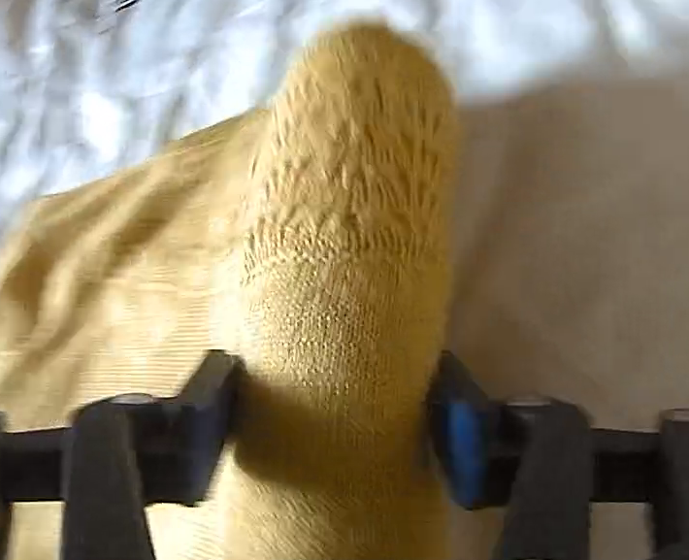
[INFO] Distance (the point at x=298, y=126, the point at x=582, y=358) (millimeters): 81
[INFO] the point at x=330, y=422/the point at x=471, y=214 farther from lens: point at x=471, y=214
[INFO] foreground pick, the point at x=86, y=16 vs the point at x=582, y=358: point at x=582, y=358
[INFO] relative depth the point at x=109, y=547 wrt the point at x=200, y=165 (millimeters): -167
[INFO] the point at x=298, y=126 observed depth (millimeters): 143
